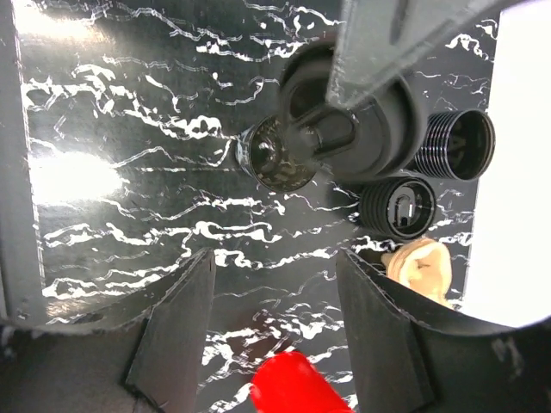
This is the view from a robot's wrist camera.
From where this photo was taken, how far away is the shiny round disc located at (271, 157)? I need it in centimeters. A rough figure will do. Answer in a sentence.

The distance from the camera to the shiny round disc located at (271, 157) is 45 centimetres.

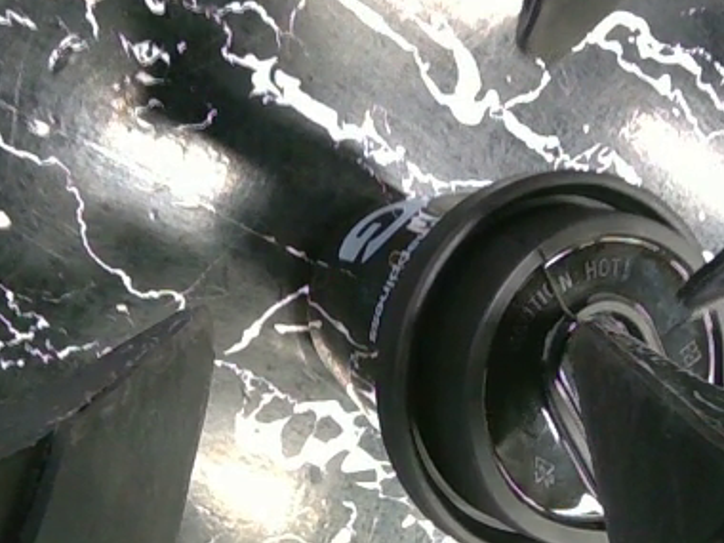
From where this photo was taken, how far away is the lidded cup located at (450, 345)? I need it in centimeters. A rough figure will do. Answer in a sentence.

The distance from the camera to the lidded cup located at (450, 345) is 15 centimetres.

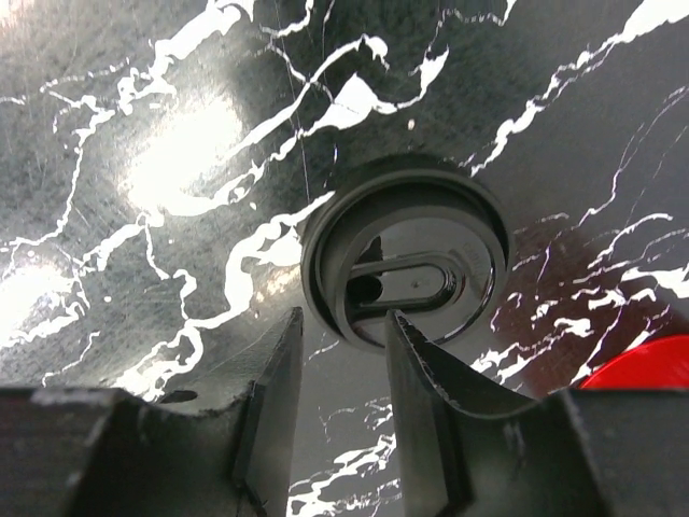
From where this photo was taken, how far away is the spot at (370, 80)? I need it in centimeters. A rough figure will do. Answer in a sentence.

The distance from the camera to the spot at (370, 80) is 14 centimetres.

